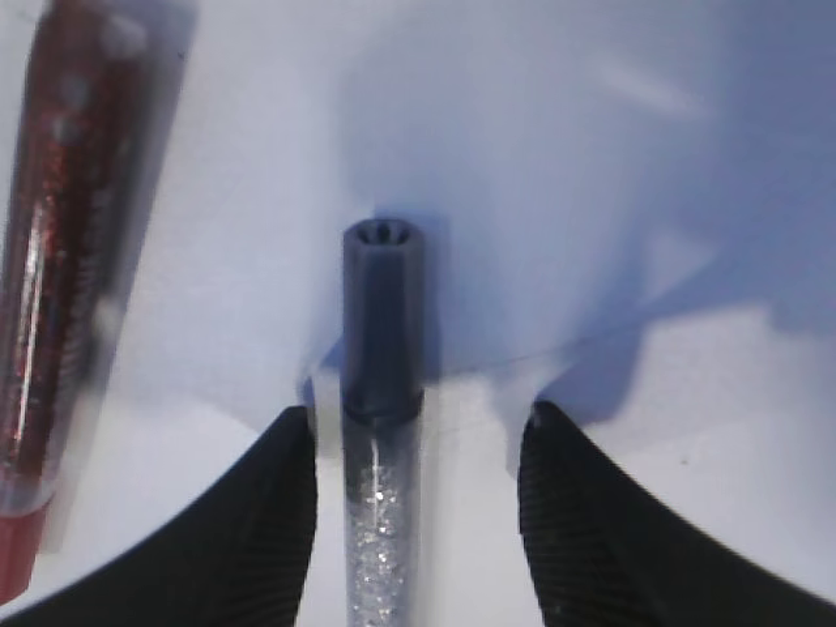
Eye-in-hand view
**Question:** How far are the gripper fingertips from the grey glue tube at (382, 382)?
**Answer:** 0.9 in

